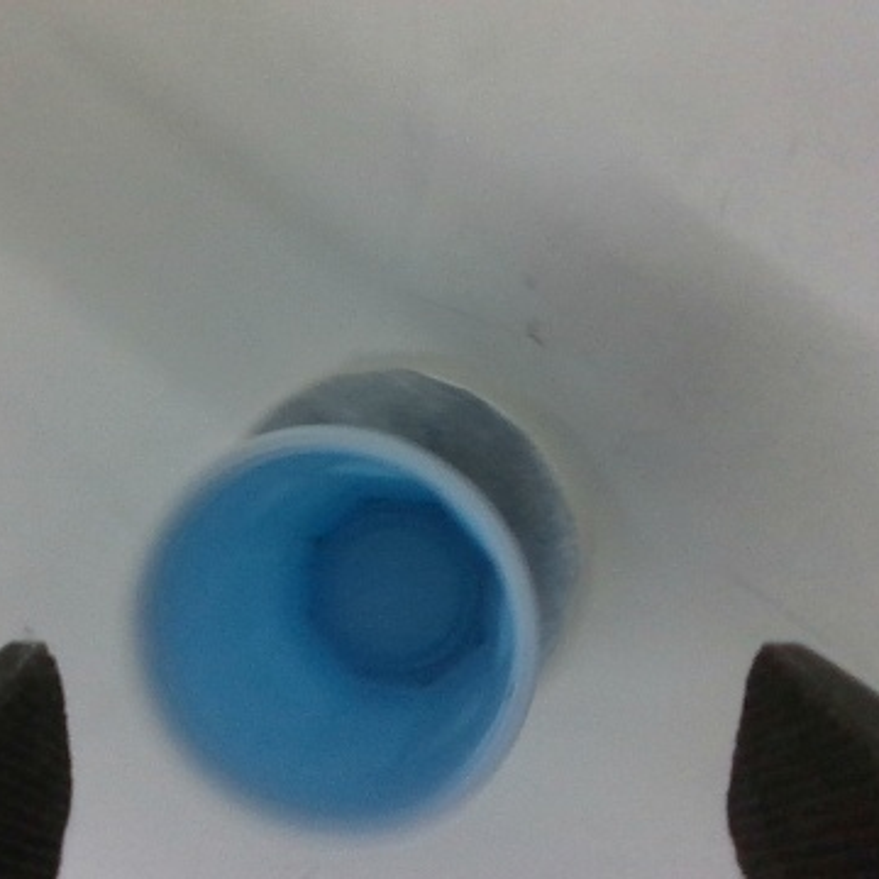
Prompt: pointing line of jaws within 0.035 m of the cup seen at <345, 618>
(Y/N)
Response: N

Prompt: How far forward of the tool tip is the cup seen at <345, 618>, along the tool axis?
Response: 12.2 cm

